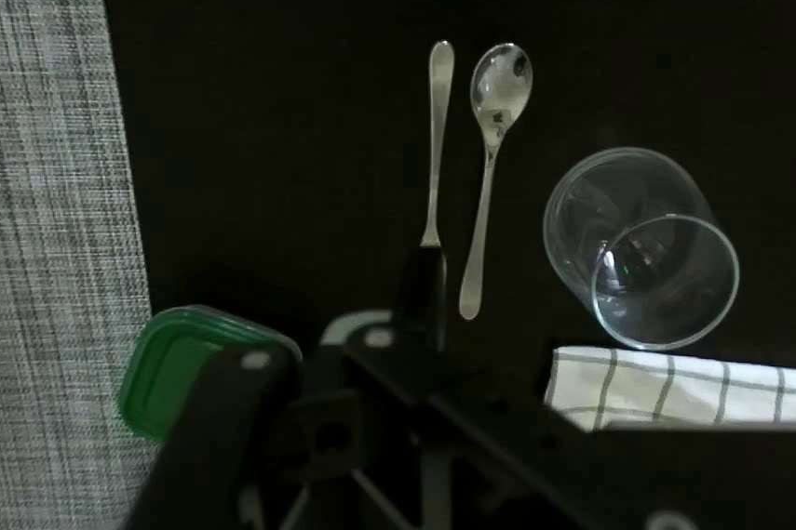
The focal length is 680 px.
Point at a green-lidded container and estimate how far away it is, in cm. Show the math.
Pixel: (188, 333)
Endpoints: (119, 401), (253, 322)
Size in pixels = √((253 - 119)² + (401 - 322)²) = 156 px
Real size ≈ 8.8 cm
Distance = focal length · real size / size in pixels = 680 · 8.8 / 156 = 38.4 cm
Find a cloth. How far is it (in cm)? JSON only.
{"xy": [614, 387], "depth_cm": 45.1}
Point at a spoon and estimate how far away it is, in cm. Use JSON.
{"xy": [503, 77], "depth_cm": 36.2}
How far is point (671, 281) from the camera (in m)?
0.360
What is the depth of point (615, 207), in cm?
39.3
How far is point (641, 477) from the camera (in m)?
0.075
